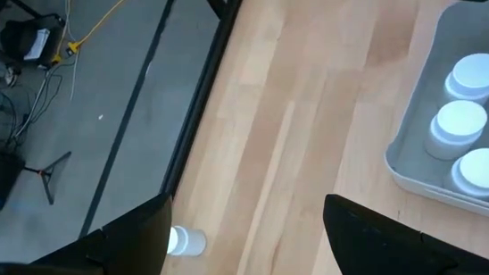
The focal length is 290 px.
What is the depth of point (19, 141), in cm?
257.8
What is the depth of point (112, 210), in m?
1.760
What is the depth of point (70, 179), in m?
2.053
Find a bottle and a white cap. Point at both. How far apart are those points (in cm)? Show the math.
Bottle: pixel (458, 122), depth ~ 26.4 cm
White cap: pixel (478, 162), depth ~ 24.8 cm
Gap in the image plane ~ 3.6 cm
Depth gap = 26.4 - 24.8 = 1.6 cm
Total distance = sqrt(gap in the image plane**2 + depth gap**2) = sqrt(3.6**2 + 1.6**2) = 3.9 cm
